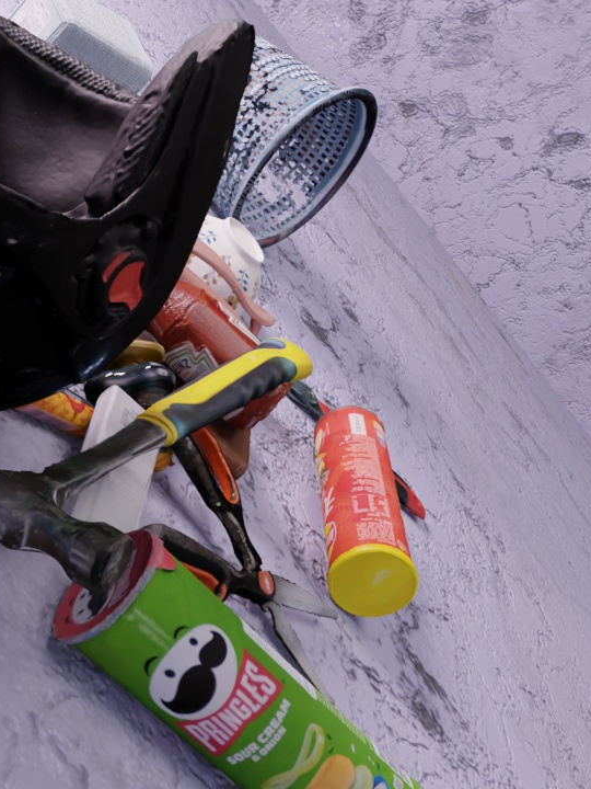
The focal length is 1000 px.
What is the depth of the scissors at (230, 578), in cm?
68.0
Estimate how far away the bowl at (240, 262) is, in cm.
100.0
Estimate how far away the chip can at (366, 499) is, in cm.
88.0
